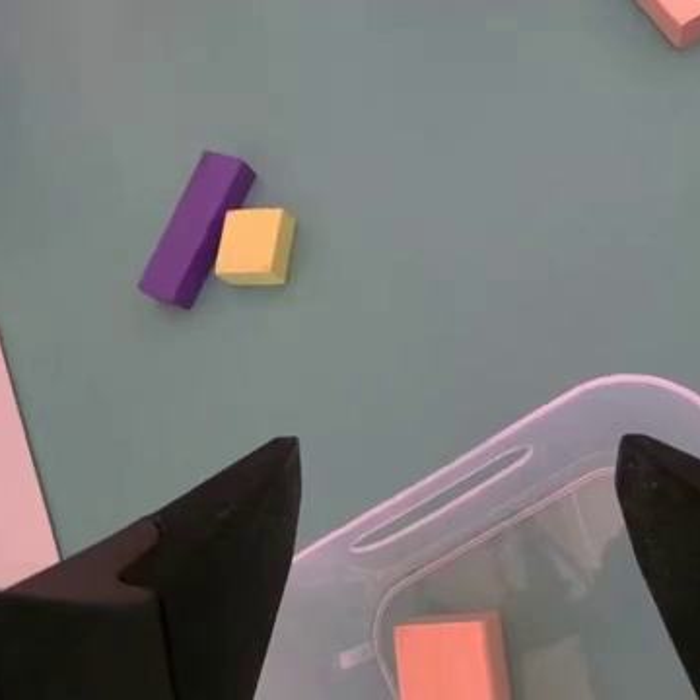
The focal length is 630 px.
<question>will need to grip the yellow cube, how wide is it
In cm, please. Just the number.</question>
<answer>3.3</answer>
<question>Which is further off, the salmon-orange block or the yellow cube?</question>
<answer>yellow cube</answer>
<question>Could you estimate how far the purple bar is from the camera? In cm, please. Just the number.</question>
<answer>29.6</answer>
